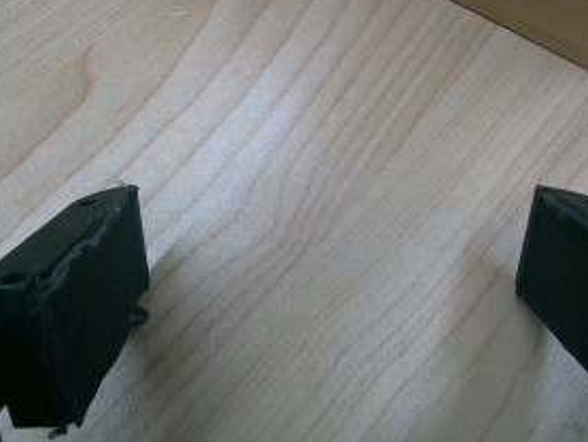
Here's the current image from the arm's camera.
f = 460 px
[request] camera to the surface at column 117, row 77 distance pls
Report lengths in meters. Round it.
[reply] 0.12 meters
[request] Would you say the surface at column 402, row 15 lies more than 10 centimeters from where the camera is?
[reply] Yes
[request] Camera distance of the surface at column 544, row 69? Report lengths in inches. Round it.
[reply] 5 inches
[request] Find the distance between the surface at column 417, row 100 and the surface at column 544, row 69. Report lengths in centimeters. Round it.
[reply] 4 centimeters
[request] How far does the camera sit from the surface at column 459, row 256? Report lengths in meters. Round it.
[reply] 0.10 meters
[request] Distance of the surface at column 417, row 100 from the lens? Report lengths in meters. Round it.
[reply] 0.12 meters
